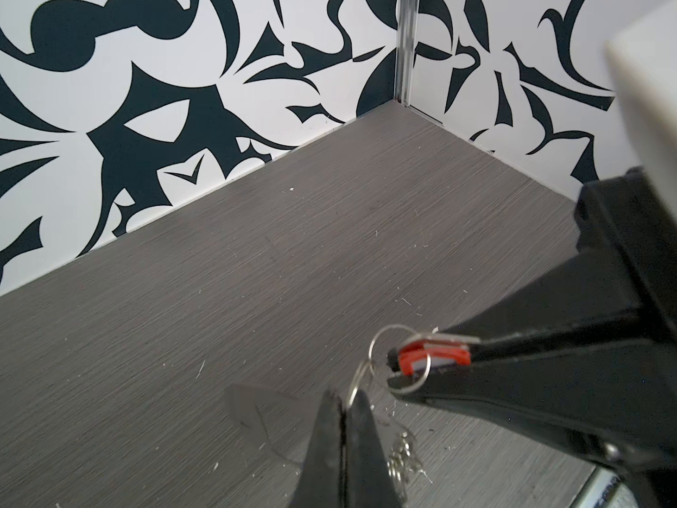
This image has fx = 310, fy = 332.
### What's the depth of the surface at [208, 375] in this frame in cm?
44.7 centimeters

### I'm wondering how far the surface at [51, 466] is from the surface at [230, 346]. Answer in cm.
23.6 centimeters

### How far away from the viewer does the surface at [56, 273] sit in cm?
58.0 centimeters

### Determine whether the surface at [534, 174] or the surface at [51, 466] is closer to the camera.
the surface at [51, 466]

### Relative to the surface at [578, 388], how far back does the surface at [230, 346] sit in cm?
38.6 centimeters

### How far away does the surface at [386, 474] sit from the point where this was shot in cm?
6.9 centimeters

### Length of the straight line joining the surface at [208, 375] and the surface at [578, 388] in cm?
45.6 centimeters

### Between the surface at [386, 474] and the surface at [56, 273], what's the distance in cm?
73.7 centimeters

